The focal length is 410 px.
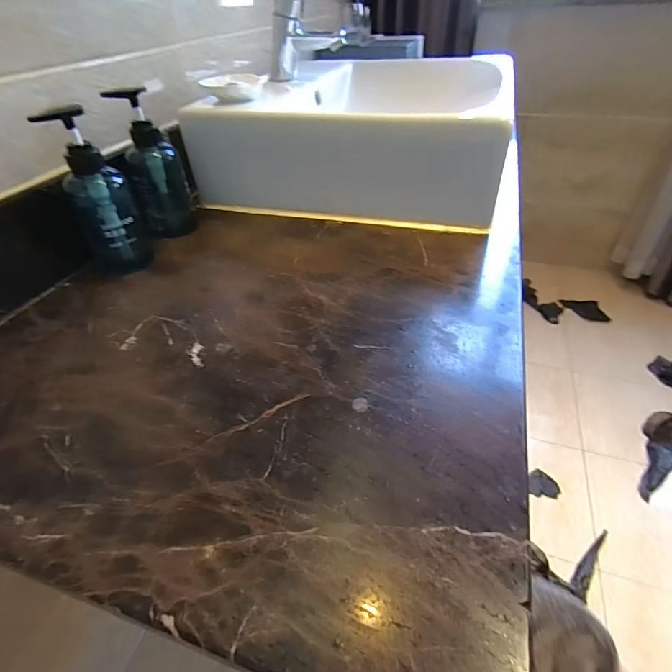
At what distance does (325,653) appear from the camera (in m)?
0.193

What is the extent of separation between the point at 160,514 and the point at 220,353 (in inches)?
5.68

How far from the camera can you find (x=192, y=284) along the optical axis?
17.40 inches

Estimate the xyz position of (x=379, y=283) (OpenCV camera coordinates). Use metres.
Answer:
(0.046, -0.056, 0.431)

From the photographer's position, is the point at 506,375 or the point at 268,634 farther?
the point at 506,375

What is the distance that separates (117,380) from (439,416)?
26.0 cm

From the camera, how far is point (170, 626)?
205 millimetres

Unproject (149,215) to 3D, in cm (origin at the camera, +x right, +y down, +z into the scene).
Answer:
(-23.2, -15.0, 50.7)

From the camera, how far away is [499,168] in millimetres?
463

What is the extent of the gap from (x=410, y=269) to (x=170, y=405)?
27.9 centimetres

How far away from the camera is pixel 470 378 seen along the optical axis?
0.324 m

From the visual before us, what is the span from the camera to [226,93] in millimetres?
532

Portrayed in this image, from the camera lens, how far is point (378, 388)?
320mm

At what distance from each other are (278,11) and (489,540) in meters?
0.711

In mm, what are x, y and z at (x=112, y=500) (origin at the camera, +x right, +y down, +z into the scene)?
(-141, 104, 258)

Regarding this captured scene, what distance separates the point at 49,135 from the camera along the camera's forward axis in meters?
0.413

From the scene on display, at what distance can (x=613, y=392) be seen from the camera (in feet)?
3.528

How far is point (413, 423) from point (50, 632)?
572 millimetres

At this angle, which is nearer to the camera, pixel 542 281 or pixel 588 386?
pixel 588 386

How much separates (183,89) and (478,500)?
25.99 inches

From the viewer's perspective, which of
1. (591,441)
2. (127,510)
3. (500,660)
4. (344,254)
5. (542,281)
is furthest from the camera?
(542,281)

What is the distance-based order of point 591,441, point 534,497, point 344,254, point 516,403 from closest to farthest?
1. point 516,403
2. point 344,254
3. point 534,497
4. point 591,441

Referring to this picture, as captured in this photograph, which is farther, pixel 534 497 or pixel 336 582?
pixel 534 497
